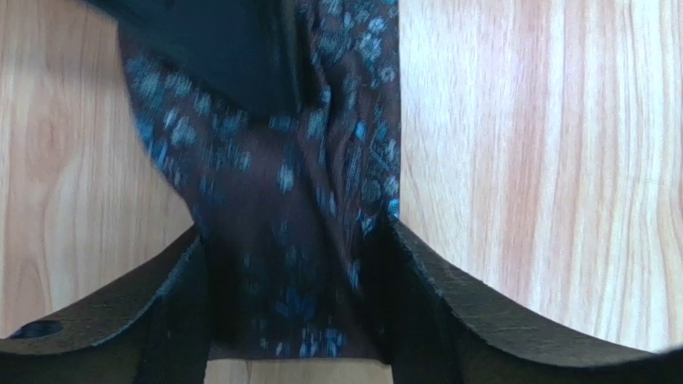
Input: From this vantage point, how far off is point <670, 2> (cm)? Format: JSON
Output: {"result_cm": 15.7}
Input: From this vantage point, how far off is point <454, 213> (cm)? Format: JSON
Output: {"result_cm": 15.7}
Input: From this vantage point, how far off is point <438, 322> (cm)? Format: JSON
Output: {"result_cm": 9.2}
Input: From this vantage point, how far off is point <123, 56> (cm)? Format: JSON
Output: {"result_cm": 14.0}
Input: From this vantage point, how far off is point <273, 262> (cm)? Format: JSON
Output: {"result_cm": 13.3}
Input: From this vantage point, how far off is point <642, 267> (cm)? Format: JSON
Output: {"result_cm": 15.9}
